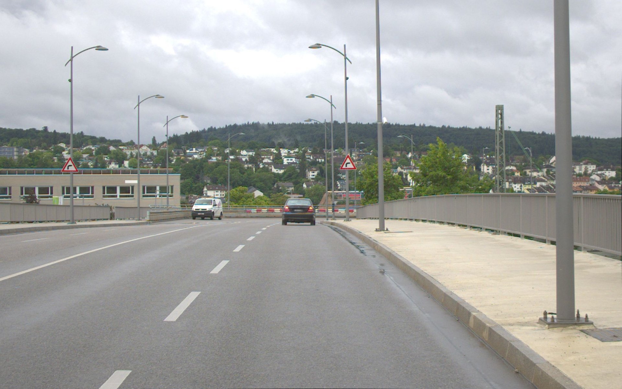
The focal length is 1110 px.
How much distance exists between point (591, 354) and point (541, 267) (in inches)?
305

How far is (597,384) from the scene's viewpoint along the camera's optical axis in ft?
25.7

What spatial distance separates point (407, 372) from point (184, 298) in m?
5.35

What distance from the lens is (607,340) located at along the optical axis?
31.7 feet

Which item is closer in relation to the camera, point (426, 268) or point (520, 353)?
point (520, 353)

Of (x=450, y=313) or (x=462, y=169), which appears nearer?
(x=450, y=313)

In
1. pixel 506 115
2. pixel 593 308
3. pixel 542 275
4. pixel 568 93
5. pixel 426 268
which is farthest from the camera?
pixel 506 115

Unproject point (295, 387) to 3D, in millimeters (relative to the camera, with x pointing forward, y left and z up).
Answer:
(8499, 101, -1493)

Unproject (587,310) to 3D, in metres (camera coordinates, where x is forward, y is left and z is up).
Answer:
(11.66, -2.93, -1.25)

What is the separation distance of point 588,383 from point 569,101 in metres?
2.88

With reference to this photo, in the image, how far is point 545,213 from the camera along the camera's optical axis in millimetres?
22181

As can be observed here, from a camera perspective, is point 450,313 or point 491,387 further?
point 450,313

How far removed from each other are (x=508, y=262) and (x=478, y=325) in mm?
6912

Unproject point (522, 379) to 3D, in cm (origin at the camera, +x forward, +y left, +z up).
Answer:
(873, -168, -147)

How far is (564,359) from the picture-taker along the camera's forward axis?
28.9 ft

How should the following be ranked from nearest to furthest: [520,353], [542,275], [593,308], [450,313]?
1. [520,353]
2. [593,308]
3. [450,313]
4. [542,275]

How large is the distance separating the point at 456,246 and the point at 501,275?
6.31 m

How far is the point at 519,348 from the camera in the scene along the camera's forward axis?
9.41m

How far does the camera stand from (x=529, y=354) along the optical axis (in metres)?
9.08

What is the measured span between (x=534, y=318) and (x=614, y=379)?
316 centimetres

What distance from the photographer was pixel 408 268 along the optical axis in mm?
18812

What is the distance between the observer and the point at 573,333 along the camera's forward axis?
978 cm

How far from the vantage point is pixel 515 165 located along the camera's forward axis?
232ft
